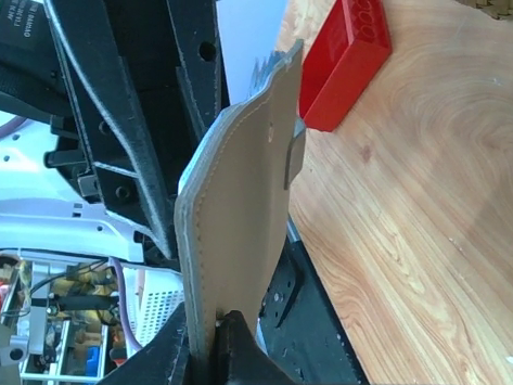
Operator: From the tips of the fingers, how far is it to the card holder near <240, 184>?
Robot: 4.5 centimetres
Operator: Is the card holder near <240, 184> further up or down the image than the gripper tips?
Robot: up
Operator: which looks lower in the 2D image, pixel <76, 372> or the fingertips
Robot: pixel <76, 372>
